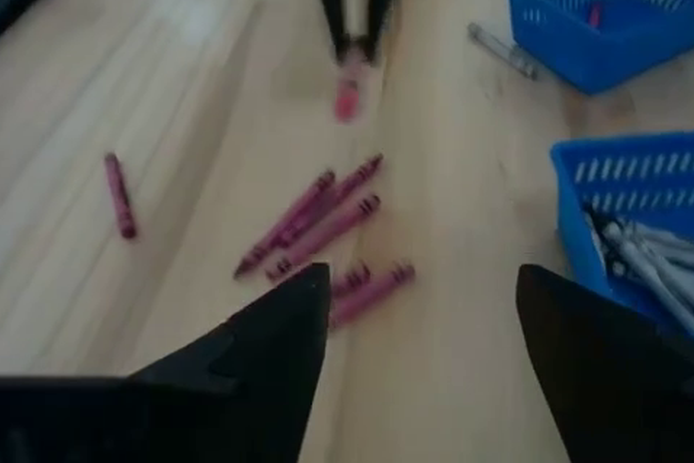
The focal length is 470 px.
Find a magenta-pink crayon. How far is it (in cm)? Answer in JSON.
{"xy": [357, 214], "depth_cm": 29.1}
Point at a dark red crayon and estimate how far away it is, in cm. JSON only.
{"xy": [112, 164], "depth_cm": 33.1}
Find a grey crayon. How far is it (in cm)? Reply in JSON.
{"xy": [505, 51], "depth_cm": 37.9}
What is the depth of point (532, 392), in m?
0.22
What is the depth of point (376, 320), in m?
0.25
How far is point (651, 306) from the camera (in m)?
0.24
